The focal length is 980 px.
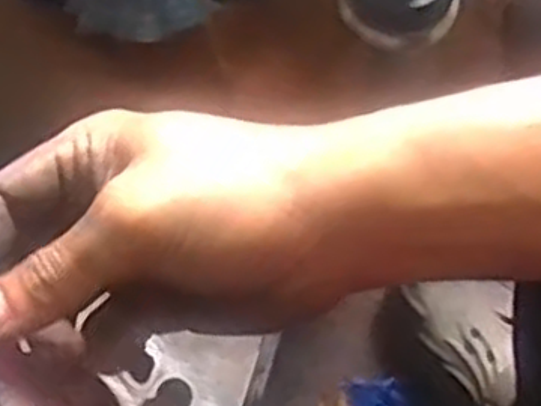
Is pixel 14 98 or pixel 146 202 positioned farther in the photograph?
pixel 14 98

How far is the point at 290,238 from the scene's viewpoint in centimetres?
30.1

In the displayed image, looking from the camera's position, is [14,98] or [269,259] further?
[14,98]

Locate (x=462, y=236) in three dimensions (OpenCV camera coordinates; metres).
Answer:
(0.060, 0.011, 0.323)

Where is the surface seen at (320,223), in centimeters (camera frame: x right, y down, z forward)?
(1.5, 0.6, 30.3)

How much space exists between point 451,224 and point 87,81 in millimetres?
594

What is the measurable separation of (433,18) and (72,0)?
0.263 meters

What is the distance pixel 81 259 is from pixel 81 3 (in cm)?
46.1

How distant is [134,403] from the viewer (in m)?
0.446

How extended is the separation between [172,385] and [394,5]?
0.281 metres

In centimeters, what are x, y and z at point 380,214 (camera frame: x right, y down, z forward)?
(3.4, 0.3, 31.1)

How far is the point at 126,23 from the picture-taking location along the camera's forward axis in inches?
27.14

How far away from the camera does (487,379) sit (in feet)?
2.307

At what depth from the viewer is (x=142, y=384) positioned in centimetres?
45.2

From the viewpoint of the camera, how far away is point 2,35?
87.4 cm

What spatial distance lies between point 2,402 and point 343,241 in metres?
0.117

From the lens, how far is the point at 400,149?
0.311 m

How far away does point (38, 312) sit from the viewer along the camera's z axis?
0.956 feet

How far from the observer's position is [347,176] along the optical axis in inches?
11.93
